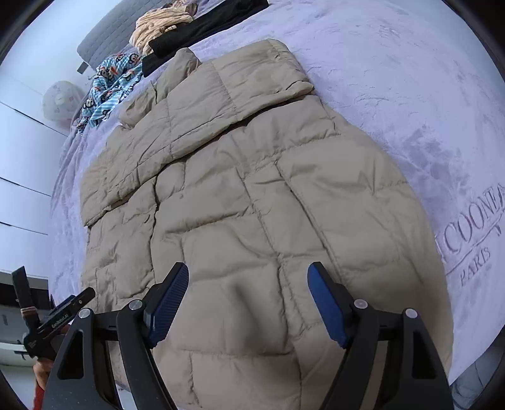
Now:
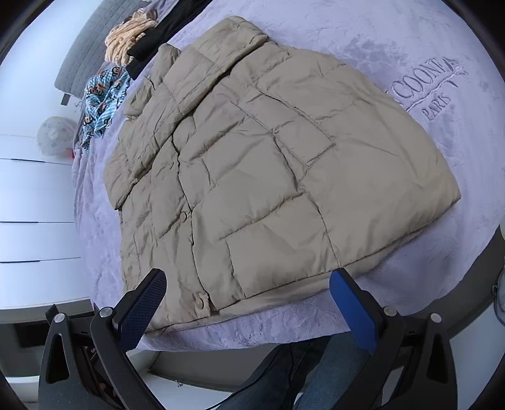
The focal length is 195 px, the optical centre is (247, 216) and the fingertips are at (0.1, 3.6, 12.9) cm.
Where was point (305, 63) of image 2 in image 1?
[356, 158]
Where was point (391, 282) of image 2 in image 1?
out of view
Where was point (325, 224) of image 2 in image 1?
[301, 391]
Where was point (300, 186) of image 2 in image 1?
[289, 345]
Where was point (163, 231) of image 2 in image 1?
[124, 295]
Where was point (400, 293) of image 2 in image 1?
out of view
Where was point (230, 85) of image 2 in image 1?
[242, 144]
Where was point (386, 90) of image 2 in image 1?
[436, 235]
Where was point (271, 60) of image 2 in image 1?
[309, 128]
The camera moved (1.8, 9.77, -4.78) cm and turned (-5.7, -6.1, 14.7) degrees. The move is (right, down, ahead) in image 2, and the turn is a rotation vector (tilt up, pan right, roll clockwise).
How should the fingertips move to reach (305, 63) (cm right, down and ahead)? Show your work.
Match in image 1: (356, 158)
Lens distortion: too large to triangulate
Depth by eye ≈ 17.1 cm
Right of the camera ≈ 6.9 cm
Down from the camera ≈ -18.2 cm
Offset = (right, down, depth) - fingertips = (6.9, -18.2, 17.1) - (0.1, 3.6, 12.9) = (6.8, -21.8, 4.2) cm
Between the fingers? no
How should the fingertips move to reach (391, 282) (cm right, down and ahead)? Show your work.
Match in image 1: out of view, so can't triangulate
Depth by eye ≈ 13.3 cm
Right of the camera ≈ 13.0 cm
Down from the camera ≈ 6.0 cm
Offset = (right, down, depth) - fingertips = (13.0, 6.0, 13.3) - (0.1, 3.6, 12.9) = (12.9, 2.4, 0.4) cm
Between the fingers? no
